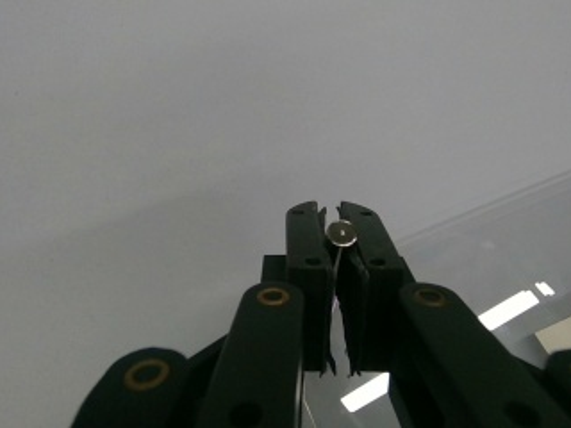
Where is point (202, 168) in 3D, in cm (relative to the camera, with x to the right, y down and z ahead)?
(-3.3, -1.8, 15.5)

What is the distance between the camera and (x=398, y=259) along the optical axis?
8.1 cm

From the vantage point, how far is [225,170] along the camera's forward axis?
0.510ft

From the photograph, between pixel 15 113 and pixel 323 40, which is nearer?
pixel 15 113

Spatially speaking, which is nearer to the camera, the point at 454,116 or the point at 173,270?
the point at 173,270

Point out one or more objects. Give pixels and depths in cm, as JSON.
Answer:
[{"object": "thin round-headed metal pin", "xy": [343, 234], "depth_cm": 9.0}]

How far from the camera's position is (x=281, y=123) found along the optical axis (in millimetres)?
166

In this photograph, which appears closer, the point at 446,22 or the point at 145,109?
the point at 145,109

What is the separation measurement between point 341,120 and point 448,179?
52mm

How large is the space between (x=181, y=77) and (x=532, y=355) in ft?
0.58

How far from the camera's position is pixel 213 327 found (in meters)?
0.13

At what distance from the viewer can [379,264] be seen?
81mm

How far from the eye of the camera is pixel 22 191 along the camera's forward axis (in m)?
0.14

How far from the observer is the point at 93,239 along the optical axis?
14.1 cm

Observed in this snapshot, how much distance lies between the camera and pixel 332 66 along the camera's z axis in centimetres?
18.0

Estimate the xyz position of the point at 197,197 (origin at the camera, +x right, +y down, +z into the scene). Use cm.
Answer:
(-3.4, -0.7, 15.0)

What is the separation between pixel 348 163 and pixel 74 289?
114 millimetres

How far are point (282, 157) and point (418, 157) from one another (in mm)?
59
